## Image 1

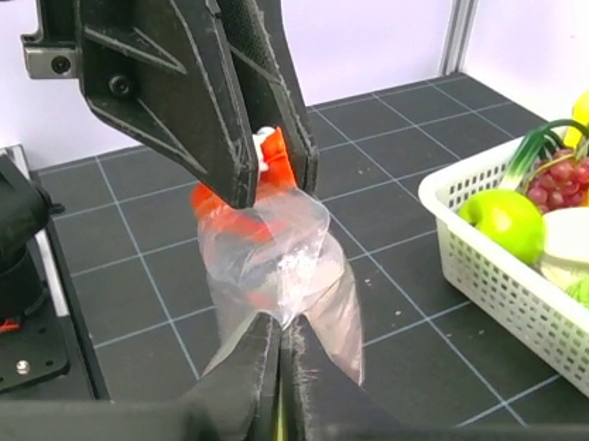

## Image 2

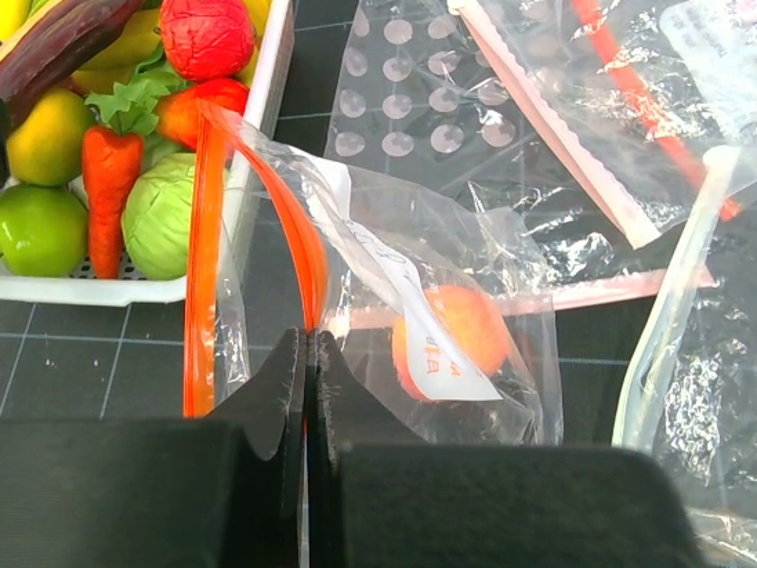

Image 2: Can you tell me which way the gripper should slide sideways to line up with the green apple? Left.
